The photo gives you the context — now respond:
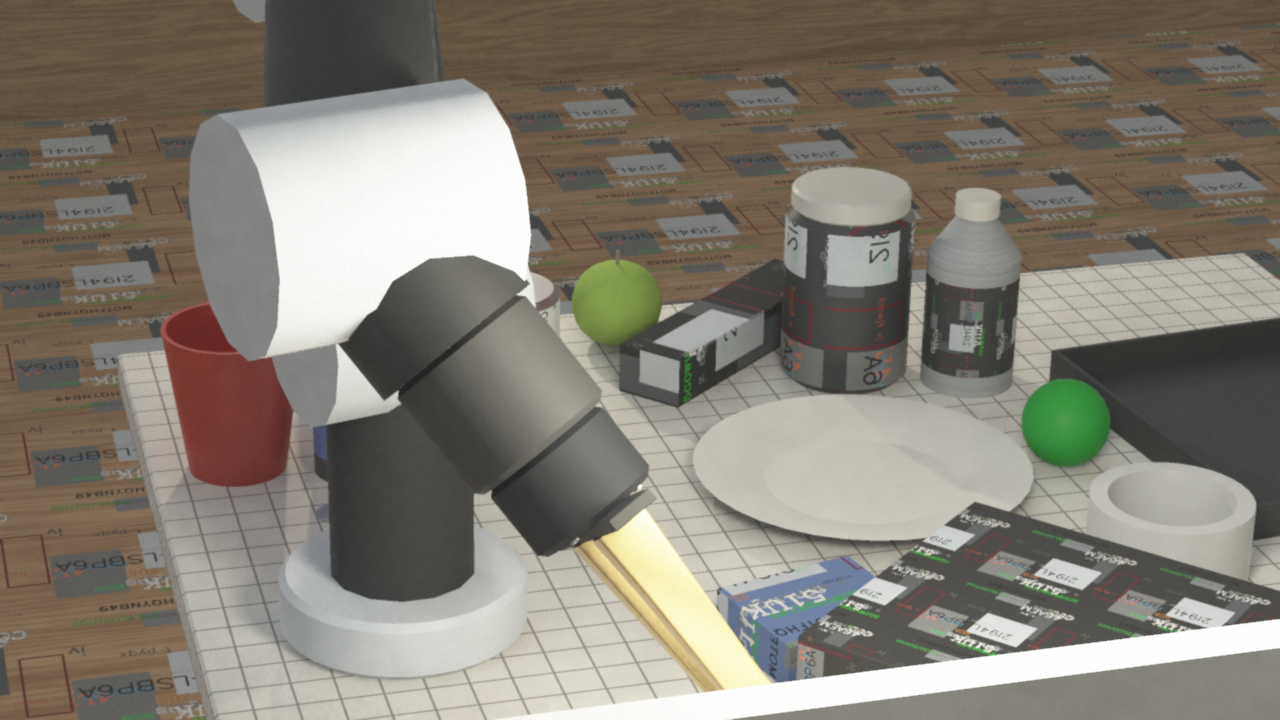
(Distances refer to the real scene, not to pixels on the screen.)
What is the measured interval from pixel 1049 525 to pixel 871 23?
13.146 feet

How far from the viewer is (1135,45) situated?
5582 millimetres

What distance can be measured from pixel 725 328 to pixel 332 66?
2.280 feet

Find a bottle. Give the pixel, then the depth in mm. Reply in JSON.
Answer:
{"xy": [971, 301], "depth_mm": 1870}

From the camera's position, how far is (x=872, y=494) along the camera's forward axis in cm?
174.9

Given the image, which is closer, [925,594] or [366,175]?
[366,175]

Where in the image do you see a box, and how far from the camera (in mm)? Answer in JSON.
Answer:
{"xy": [706, 340], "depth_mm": 1892}

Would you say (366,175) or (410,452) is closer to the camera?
(366,175)

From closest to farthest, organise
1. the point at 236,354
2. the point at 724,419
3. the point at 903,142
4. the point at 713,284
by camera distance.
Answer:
the point at 236,354
the point at 724,419
the point at 713,284
the point at 903,142

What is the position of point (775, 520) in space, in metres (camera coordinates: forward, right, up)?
(1.689, 0.082, -0.097)

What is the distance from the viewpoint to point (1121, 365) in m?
1.940

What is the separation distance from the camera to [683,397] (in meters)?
1.876

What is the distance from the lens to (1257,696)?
1075 millimetres

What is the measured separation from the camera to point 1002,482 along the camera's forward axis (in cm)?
174.8

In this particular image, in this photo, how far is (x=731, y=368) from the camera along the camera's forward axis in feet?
6.306

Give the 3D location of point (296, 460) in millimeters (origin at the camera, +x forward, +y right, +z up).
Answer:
(1790, -220, -64)

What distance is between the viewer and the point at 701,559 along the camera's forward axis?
1673mm

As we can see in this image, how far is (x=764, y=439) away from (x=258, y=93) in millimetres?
3471

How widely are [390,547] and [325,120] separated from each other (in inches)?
15.83
